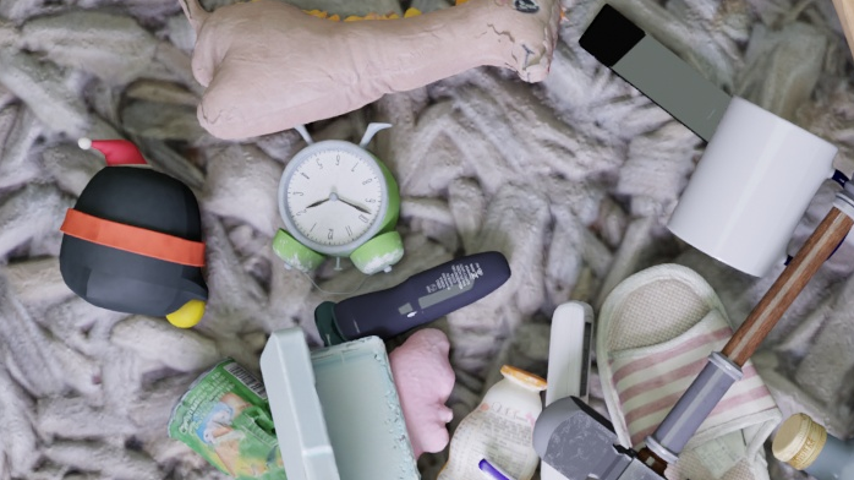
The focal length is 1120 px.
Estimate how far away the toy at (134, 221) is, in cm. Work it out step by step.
Edge pixels: (123, 139), (125, 313)
True size ≈ 12.2 cm
Size in pixels = √((125 - 123)² + (313 - 139)²) = 174 px
Depth = focal length × true size / size in pixels = 1120 × 12.2 / 174 = 78.5 cm
